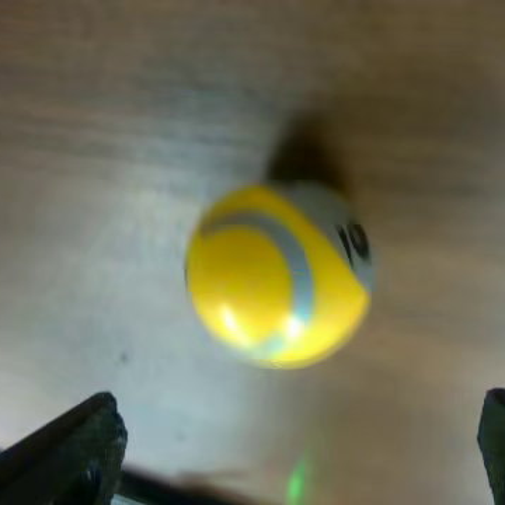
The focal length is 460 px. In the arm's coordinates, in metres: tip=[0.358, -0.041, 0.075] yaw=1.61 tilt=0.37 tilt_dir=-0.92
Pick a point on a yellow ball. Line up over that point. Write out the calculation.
Yellow ball: at (278, 254)
Where the gripper would land: (345, 294)
Gap right in the image ~ -0.018 m
Gap up in the image ~ 0.013 m
Image right, in the arm's axes = (cos(yaw), sin(yaw)) = (cos(1.61), sin(1.61)) = (-0.039, 0.999)
Image up, in the arm's axes = (-sin(yaw), cos(yaw)) = (-0.999, -0.039)
Move = gap right * image right + gap up * image up = -0.018 * (-0.039, 0.999) + 0.013 * (-0.999, -0.039) = (-0.012, -0.018) m
Goal = tip + move = (0.358, -0.041) + (-0.012, -0.018) = (0.346, -0.059) m
Distance to move = sqrt((-0.012)**2 + (-0.018)**2) = 0.022 m
Already lined up (within 0.02 m)? 0.022 >= 0.02, so no
